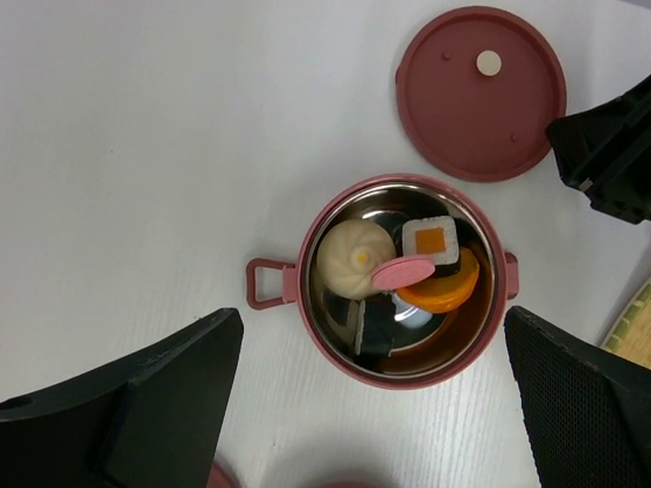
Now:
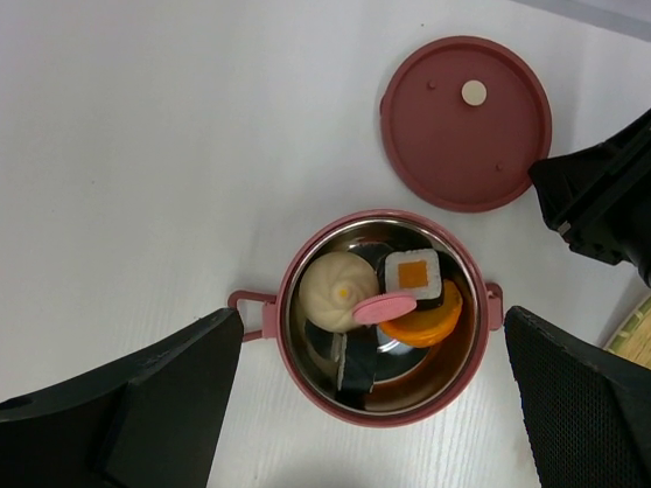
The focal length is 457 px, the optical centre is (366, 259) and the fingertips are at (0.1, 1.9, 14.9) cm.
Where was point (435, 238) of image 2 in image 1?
[453, 204]
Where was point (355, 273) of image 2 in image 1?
[373, 239]
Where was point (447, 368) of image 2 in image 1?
[464, 334]
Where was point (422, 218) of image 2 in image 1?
[440, 184]
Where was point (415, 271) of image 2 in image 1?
[433, 237]
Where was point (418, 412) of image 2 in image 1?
[435, 376]
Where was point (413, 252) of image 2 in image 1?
[430, 220]
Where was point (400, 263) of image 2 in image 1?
[417, 230]
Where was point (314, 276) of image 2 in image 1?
[332, 242]
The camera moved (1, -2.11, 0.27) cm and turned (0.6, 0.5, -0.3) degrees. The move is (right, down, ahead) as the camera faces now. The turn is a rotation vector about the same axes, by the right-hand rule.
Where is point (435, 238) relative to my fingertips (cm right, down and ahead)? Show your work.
Same point in image 1: (453, 204)
Lens distortion: small
With the camera's turn undone = (453, 204) rotated by (-0.6, -0.5, 0.3) degrees = (449, 209)
Shift in y = 209 - 238 = -29 px
Pixels from centre = 209 - 259 = -50 px
Depth = (focal length * move down - pixels from centre * move ahead) / shift = (457 * (-2.11) - (-50) * 0.27) / (-29) = (-964.27 - (-13.5)) / (-29) = -950.77 / (-29) = 32.8 cm
Right of the camera = (x - centre x) * depth / focal length = (435 - 366) * 32.8 / 457 = 5.0 cm
Down from the camera = (y - centre y) * depth / focal length = (238 - 259) * 32.8 / 457 = -1.5 cm
From the fingertips = (right, down, depth) - fingertips = (5.0, -1.5, 32.8) - (0.1, 1.9, 14.9) = (4.9, -3.4, 17.9) cm
Between the fingers? no
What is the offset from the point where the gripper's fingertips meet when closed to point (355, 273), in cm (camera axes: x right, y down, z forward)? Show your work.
Same point in image 1: (373, 239)
Lens distortion: small
With the camera's turn undone = (373, 239) rotated by (-0.6, -0.5, 0.3) degrees = (369, 244)
Shift in y = 244 - 273 = -29 px
Pixels from centre = 244 - 259 = -15 px
Depth = (focal length * move down - pixels from centre * move ahead) / shift = (457 * (-2.11) - (-15) * 0.27) / (-29) = (-964.27 - (-4.05)) / (-29) = -960.22 / (-29) = 33.1 cm
Right of the camera = (x - centre x) * depth / focal length = (355 - 366) * 33.1 / 457 = -0.8 cm
Down from the camera = (y - centre y) * depth / focal length = (273 - 259) * 33.1 / 457 = 1.0 cm
From the fingertips = (right, down, depth) - fingertips = (-0.8, 1.0, 33.1) - (0.1, 1.9, 14.9) = (-0.9, -0.9, 18.2) cm
Between the fingers? no
